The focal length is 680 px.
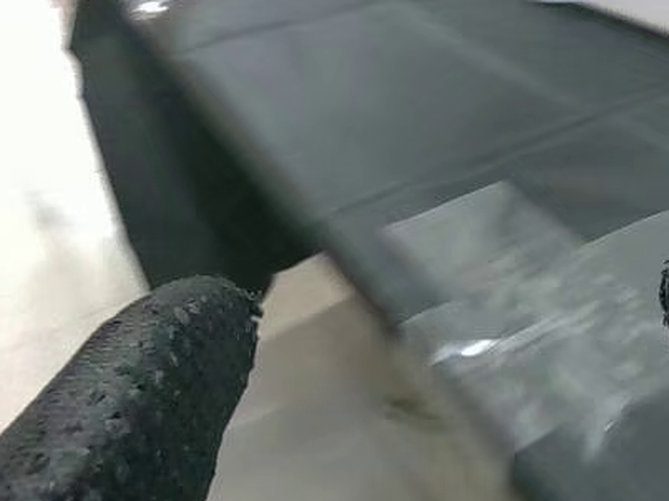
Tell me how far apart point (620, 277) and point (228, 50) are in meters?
0.25

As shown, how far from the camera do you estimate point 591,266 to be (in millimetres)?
192

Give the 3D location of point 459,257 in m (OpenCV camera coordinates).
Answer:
(0.038, 0.002, 0.203)

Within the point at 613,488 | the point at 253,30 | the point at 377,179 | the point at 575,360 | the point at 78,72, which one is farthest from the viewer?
the point at 78,72

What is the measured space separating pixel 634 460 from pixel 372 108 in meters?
0.19

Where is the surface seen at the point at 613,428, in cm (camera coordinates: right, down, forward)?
(6.3, 4.1, 14.8)

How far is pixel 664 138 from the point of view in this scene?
0.799 feet

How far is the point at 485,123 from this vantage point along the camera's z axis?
0.878 ft

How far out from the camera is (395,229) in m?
0.22

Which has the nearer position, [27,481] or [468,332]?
[27,481]

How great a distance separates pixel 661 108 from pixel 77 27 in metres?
0.57

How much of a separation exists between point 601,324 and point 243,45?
0.26 m

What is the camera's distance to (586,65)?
0.30 meters

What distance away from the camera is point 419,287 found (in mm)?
196

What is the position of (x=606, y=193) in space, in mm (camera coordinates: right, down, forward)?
(92, -19, 220)

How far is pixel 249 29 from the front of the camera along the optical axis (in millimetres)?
381

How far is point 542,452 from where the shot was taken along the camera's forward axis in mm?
149

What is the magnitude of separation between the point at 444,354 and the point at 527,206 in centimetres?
7.0

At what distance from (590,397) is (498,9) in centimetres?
27.9

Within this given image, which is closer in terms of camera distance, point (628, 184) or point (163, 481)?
point (163, 481)

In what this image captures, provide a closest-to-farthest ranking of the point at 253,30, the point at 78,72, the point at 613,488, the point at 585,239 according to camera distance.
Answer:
the point at 613,488 → the point at 585,239 → the point at 253,30 → the point at 78,72

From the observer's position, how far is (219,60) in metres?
0.35

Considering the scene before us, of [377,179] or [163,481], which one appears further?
[377,179]
